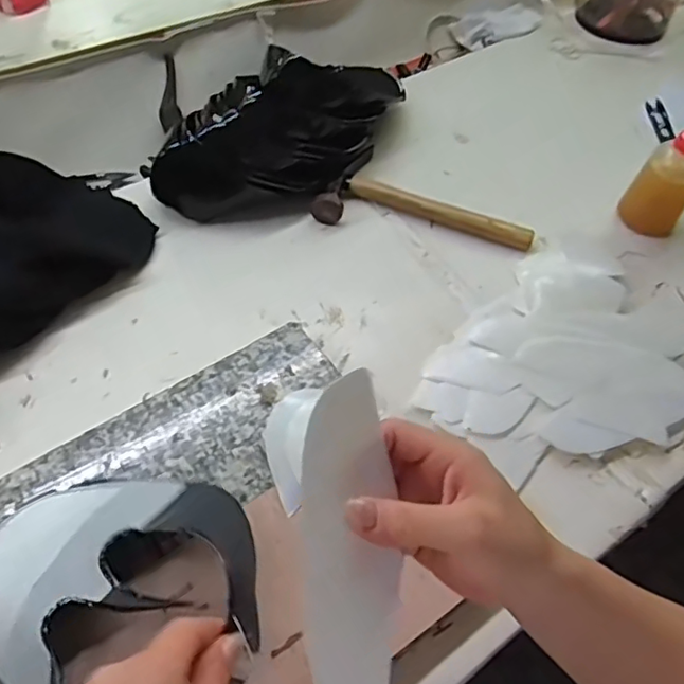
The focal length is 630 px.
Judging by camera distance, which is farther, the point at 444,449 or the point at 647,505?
the point at 647,505

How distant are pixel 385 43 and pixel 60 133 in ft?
1.59

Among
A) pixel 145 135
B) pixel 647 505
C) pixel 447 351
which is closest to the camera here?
pixel 647 505

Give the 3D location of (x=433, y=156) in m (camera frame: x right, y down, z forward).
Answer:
(0.117, -0.240, 0.813)

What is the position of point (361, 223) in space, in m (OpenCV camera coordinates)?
(0.022, -0.135, 0.715)

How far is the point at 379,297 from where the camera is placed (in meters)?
0.66

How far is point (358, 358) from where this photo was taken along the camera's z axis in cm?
60.3

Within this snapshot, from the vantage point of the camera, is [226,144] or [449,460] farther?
[226,144]

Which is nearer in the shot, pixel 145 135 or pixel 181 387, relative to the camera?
pixel 181 387

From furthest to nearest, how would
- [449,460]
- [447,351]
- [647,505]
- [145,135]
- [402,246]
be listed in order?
[145,135], [402,246], [447,351], [647,505], [449,460]

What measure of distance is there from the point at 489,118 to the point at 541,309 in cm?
29.2

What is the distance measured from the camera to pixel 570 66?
92.4 cm

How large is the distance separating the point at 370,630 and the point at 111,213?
1.727 feet

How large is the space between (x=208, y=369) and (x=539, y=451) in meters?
0.30

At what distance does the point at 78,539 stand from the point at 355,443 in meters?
0.24

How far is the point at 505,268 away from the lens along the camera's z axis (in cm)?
68.7

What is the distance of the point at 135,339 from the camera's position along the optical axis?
1.960 ft

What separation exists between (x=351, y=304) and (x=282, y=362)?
11.7cm

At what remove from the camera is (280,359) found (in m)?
0.57

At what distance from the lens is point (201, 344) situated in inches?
23.67

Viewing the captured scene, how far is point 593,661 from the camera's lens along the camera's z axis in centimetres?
35.2

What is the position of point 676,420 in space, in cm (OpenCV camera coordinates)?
(30.0, 7.1, 57.7)

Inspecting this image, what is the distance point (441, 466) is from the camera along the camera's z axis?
0.33 m
